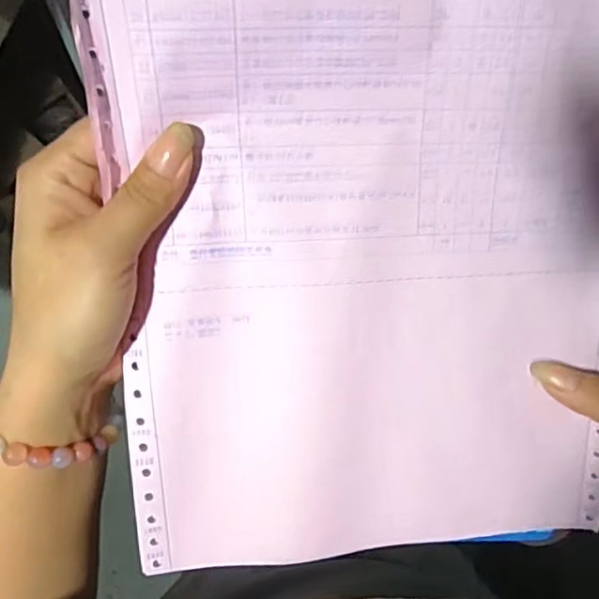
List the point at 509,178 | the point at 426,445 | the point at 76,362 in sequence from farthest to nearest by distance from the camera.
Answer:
the point at 426,445 → the point at 509,178 → the point at 76,362

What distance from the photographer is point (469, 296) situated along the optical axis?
28.2 cm

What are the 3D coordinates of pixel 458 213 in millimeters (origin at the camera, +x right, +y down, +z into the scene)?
(71, -38, 273)

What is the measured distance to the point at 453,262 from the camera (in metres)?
0.277

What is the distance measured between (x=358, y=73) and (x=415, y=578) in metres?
0.334

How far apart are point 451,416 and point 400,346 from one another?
0.156ft

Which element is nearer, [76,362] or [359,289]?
[76,362]

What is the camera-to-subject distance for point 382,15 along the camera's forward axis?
23.9 cm

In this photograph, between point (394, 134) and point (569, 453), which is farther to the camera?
point (569, 453)

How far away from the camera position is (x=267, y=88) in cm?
24.9

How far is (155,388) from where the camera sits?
269 mm

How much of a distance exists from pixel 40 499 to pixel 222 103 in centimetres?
19.5

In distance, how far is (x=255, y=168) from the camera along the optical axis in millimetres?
257

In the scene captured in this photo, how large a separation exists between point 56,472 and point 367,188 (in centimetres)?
19.2

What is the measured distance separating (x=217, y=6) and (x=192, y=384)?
15.1cm

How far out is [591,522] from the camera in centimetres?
31.2

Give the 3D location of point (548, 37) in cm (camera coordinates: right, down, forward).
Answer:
(9.8, -10.2, 24.5)

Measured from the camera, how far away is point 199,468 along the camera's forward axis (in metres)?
0.278

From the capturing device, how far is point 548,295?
289mm

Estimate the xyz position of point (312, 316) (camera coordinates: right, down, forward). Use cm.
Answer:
(0.6, 0.8, 27.1)

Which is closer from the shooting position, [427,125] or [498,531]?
[427,125]

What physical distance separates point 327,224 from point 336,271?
21mm

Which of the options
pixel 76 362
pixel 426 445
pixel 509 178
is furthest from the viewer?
pixel 426 445
